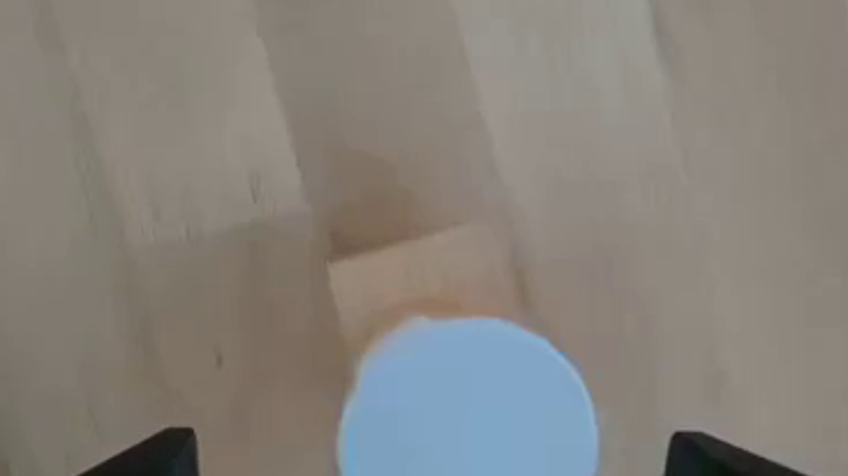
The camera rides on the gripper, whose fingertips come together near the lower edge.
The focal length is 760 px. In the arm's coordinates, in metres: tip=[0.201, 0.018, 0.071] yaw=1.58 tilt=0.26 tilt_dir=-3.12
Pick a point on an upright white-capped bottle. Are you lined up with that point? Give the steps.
Upright white-capped bottle: pixel (467, 440)
Going straight down, the gripper lands at: (425, 439)
Gap right in the picture ≈ 0.008 m
Gap up in the picture ≈ 0.000 m
Picture right, in the arm's axes = (cos(yaw), sin(yaw)) = (cos(1.58), sin(1.58)) = (-0.009, 1.000)
Picture up, in the arm's axes = (-sin(yaw), cos(yaw)) = (-1.000, -0.009)
Move = gap right × picture right + gap up × picture up = 0.008 × (-0.009, 1.000) + 0.000 × (-1.000, -0.009) = (0.000, 0.008) m
Target = tip + move = (0.201, 0.018) + (0.000, 0.008) = (0.201, 0.026) m
Distance to move = √(0.000² + 0.008²) = 0.008 m
Lined up (within 0.02 m)? 0.008 < 0.02, so yes
